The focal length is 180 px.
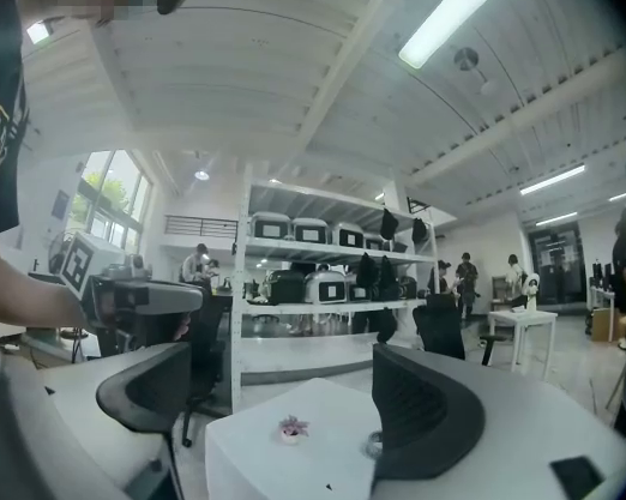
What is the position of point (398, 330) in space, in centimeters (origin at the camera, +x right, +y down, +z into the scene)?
(109.2, 98.2, 210.5)

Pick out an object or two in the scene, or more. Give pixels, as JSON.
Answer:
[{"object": "tape", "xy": [374, 440]}, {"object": "worktop", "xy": [262, 489]}]

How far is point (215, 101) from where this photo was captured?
1.320 m

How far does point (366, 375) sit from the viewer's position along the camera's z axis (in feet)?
5.930

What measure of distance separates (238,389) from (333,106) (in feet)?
8.045

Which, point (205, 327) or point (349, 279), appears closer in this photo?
point (205, 327)

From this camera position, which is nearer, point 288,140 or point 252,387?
point 252,387

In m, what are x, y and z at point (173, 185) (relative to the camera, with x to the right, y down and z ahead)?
(-4.756, -2.335, 5.040)

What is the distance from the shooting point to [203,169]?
4751mm

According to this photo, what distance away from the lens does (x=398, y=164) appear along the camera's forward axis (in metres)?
2.484

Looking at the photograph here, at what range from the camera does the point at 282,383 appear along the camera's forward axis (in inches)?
58.10

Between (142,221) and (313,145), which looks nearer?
(313,145)

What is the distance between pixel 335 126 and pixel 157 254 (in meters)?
6.253

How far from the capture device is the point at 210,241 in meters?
5.573

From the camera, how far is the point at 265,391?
50.78 inches

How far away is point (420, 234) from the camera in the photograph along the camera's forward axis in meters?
1.685

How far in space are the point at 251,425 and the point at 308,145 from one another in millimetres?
2388

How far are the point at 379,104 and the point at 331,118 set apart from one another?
506mm
